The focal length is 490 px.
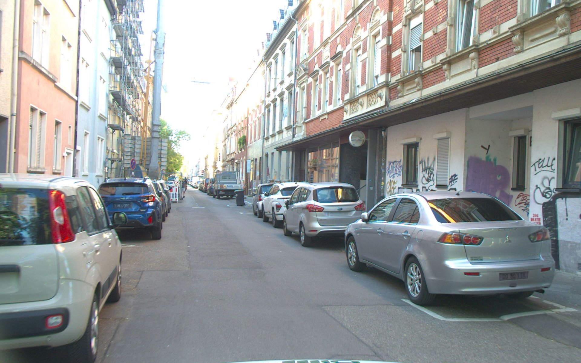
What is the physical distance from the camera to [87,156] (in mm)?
26344

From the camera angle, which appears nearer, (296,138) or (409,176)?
(409,176)

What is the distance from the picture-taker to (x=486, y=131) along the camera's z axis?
1260 centimetres

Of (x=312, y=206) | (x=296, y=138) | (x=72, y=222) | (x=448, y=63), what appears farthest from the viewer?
(x=296, y=138)

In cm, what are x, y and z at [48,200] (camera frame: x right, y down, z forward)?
(-188, 16, 374)

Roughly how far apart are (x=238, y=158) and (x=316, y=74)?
35508 millimetres

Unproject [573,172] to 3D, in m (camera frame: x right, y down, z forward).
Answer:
(5.32, -0.12, 9.35)

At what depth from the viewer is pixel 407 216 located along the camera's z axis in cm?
740

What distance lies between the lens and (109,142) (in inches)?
1307

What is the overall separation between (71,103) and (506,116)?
18.2 m

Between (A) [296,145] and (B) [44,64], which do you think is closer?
(B) [44,64]

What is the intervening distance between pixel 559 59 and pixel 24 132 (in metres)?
14.5

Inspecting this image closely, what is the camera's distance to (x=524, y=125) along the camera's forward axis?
1219 centimetres

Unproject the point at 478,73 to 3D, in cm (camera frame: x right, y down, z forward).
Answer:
(447, -243, 1190)

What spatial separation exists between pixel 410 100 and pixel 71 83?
15.1 meters

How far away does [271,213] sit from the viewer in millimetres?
18518

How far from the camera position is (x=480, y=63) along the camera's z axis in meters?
12.1

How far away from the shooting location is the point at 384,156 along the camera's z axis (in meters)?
17.6

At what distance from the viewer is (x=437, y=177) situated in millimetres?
13905

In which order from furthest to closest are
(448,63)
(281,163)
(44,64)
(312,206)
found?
(281,163)
(44,64)
(448,63)
(312,206)

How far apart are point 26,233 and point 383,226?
5641 millimetres

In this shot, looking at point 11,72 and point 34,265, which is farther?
point 11,72

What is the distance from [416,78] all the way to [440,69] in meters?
1.33
